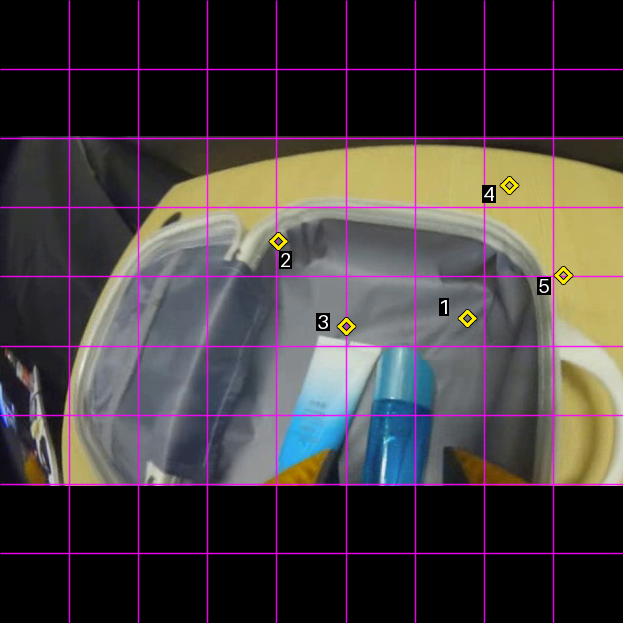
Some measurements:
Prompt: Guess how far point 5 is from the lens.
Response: 26.5 centimeters

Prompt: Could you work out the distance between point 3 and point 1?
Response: 9.4 centimeters

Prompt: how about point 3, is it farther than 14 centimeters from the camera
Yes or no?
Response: Yes

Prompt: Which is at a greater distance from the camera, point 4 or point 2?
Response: Point 4

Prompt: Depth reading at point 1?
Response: 23.7 centimeters

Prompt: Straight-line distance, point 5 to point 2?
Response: 26.4 centimeters

